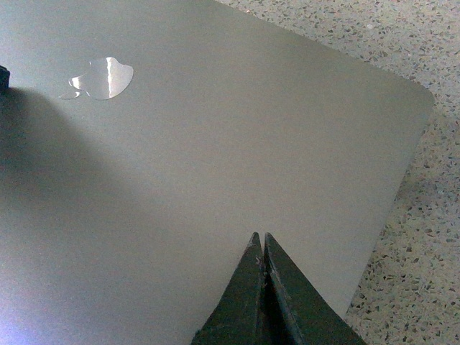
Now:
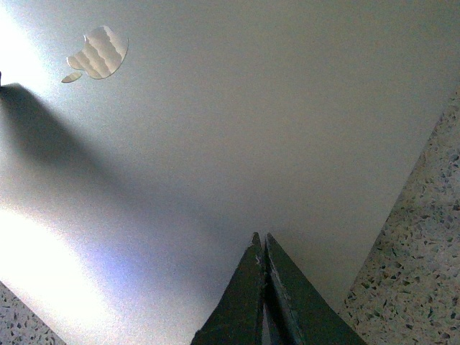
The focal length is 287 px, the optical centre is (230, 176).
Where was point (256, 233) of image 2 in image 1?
on the gripper
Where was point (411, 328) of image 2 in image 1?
out of view
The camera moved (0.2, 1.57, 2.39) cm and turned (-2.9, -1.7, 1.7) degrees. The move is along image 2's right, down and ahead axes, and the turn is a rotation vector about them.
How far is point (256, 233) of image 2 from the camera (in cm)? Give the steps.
Same point in image 1: it moves with the camera, so can't triangulate
Estimated depth ~ 9.1 cm
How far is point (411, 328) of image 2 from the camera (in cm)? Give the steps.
Same point in image 1: out of view, so can't triangulate
Estimated depth ~ 11.4 cm
